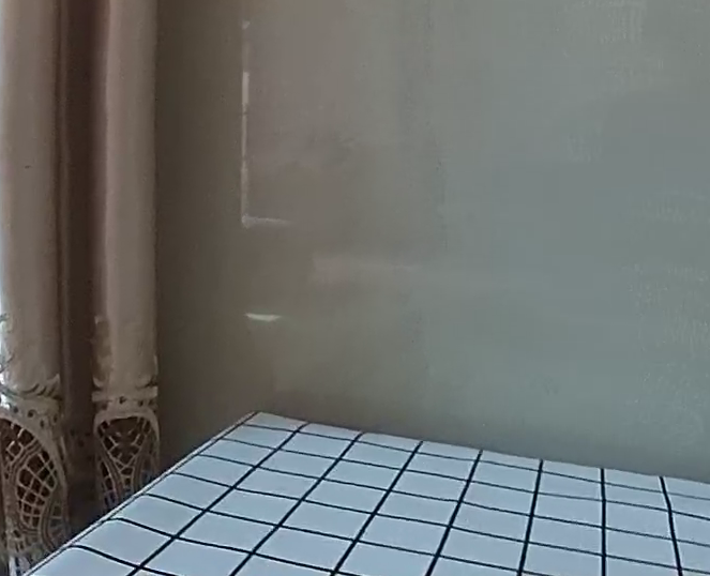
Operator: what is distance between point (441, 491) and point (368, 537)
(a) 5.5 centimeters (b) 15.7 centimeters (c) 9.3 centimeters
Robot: c
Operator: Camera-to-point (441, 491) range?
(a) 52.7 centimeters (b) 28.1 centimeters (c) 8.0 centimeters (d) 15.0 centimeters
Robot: a
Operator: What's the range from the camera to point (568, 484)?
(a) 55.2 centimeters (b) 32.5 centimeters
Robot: a
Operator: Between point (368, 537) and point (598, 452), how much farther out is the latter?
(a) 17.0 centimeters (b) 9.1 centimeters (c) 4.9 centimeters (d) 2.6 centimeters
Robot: a
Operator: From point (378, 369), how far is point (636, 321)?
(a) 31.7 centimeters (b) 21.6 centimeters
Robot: b
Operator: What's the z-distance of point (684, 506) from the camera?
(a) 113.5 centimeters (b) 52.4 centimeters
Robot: b
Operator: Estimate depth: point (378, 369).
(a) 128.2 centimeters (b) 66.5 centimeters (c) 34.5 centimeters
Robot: b
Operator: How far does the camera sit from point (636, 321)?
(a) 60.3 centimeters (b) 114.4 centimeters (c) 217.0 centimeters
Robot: a
